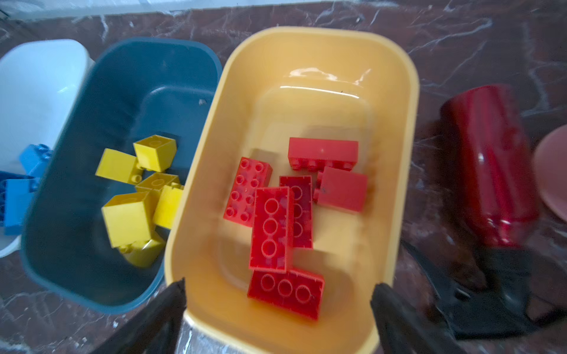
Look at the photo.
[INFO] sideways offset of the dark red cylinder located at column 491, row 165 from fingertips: right: 16.7 centimeters
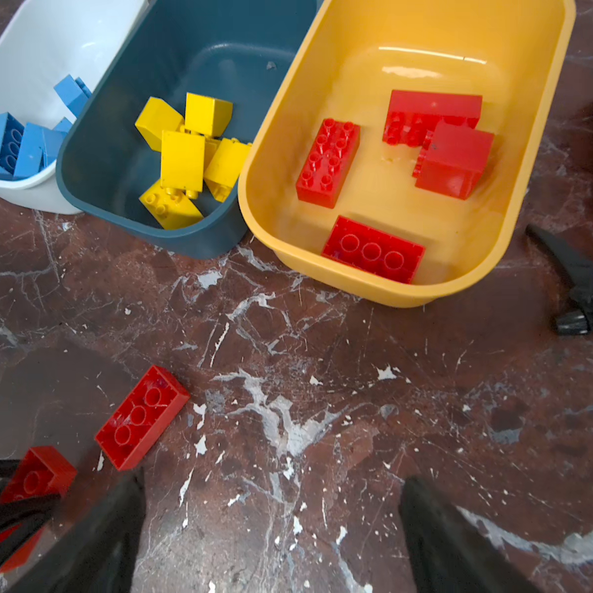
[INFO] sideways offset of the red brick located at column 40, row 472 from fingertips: left: 15.3 centimeters
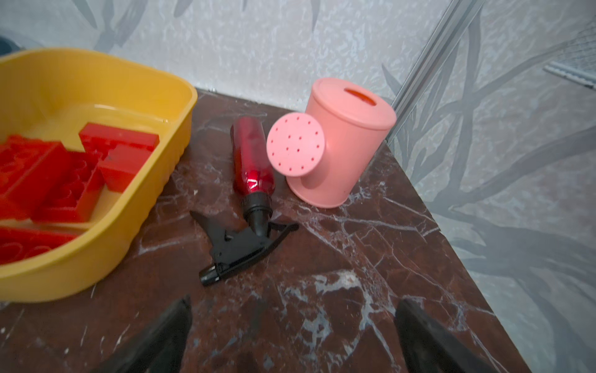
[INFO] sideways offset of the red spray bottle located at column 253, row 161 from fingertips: left: 3.8 centimeters
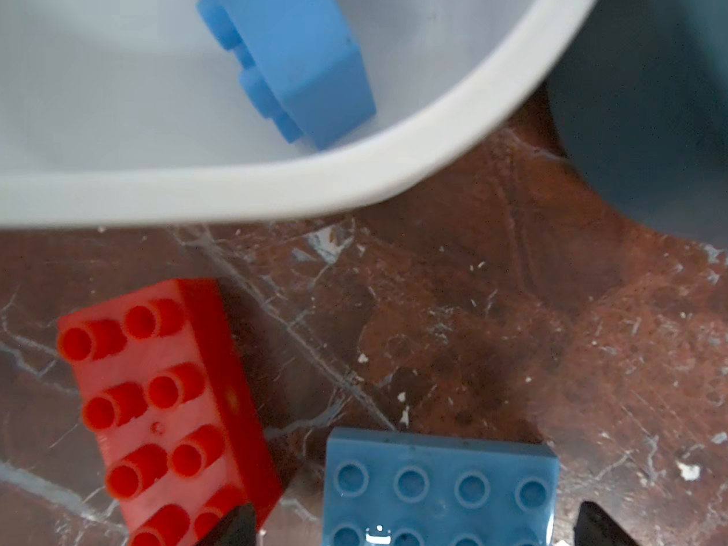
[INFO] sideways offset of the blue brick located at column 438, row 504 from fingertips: right: 0.7 centimeters
